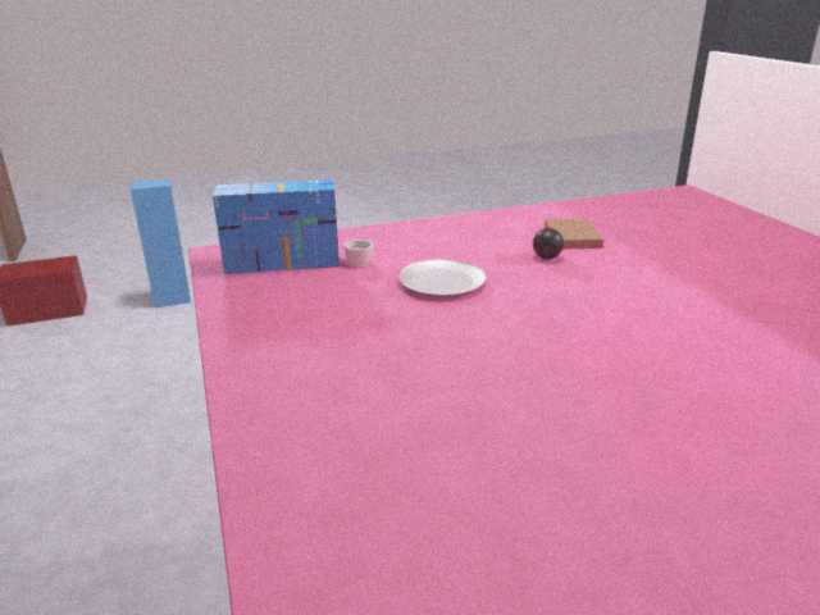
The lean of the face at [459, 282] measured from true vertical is 90°.
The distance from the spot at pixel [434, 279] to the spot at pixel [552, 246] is 0.224 meters.
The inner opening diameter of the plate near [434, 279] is 0.144 meters.
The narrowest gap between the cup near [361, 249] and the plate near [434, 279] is 0.075 meters.
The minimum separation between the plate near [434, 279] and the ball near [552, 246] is 0.120 meters.
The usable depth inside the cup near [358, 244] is 0.030 meters.
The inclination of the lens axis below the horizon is 27°.
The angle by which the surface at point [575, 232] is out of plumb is 90°.
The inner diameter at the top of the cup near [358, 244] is 0.047 meters.
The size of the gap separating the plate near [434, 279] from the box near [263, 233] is 0.122 meters.
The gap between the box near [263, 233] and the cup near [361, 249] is 0.011 meters.
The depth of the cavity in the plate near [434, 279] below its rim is 0.009 meters.
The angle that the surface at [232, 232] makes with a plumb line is 0°.
